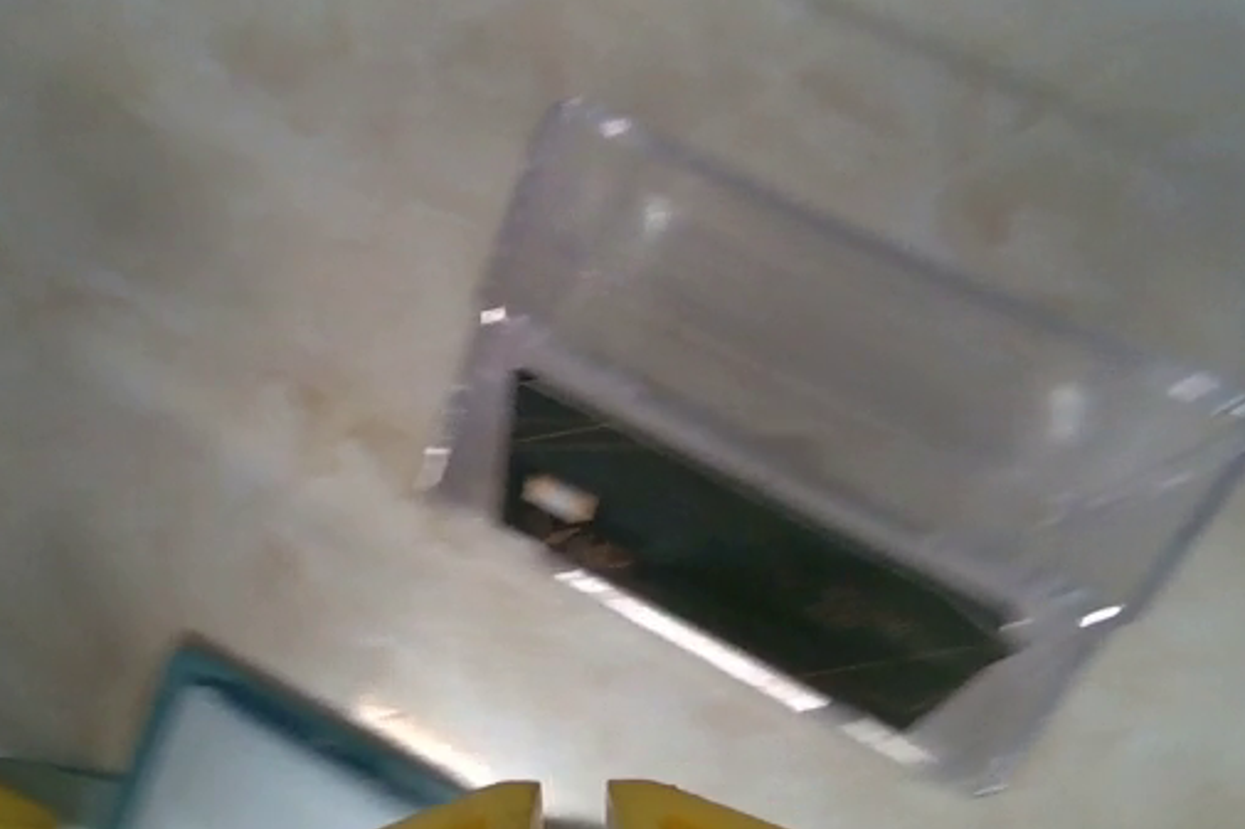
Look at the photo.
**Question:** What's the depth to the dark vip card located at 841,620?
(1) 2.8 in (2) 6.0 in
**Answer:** (2) 6.0 in

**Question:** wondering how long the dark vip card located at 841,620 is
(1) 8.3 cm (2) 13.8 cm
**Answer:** (1) 8.3 cm

